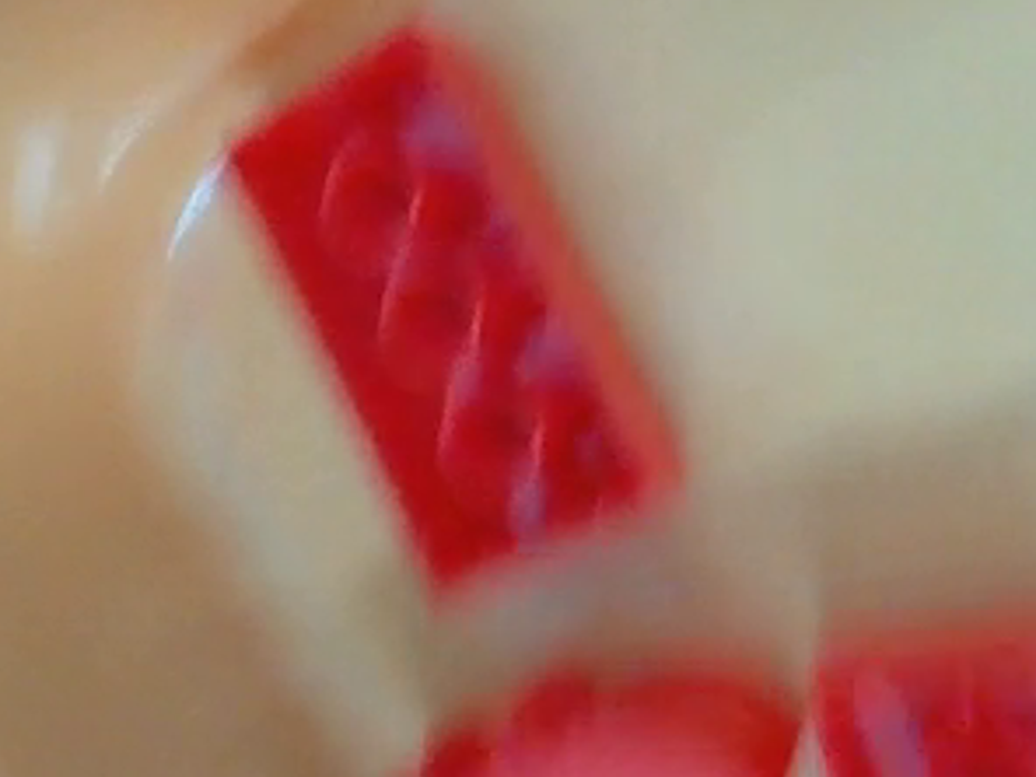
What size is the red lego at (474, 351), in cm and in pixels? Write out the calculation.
Real span ≈ 6.2 cm
Endpoints: (336, 75), (566, 535)
Span in pixels = √((566 - 336)² + (535 - 75)²) = 514 px
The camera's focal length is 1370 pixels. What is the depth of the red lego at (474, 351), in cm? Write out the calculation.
Depth = focal length · real span / span in pixels = 1370 · 6.2 / 514 = 16.5 cm
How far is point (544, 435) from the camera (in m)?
0.162
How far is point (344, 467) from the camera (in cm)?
19.3
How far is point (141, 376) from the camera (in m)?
0.195
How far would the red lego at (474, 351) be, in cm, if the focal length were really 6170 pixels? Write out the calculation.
Depth = focal length · real span / span in pixels = 6170 · 6.2 / 514 = 74.4 cm
